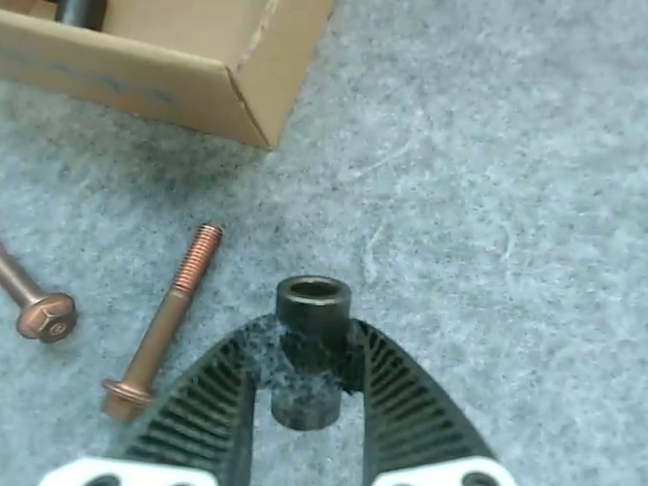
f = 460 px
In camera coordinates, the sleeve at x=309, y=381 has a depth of 4.2in.
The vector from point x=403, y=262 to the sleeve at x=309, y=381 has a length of 2.9in.
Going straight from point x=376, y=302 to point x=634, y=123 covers 4.5in.
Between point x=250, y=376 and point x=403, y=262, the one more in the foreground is point x=250, y=376.
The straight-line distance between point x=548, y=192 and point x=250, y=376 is 4.9in.
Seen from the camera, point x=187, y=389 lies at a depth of 3.7in.
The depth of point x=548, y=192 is 6.5in.
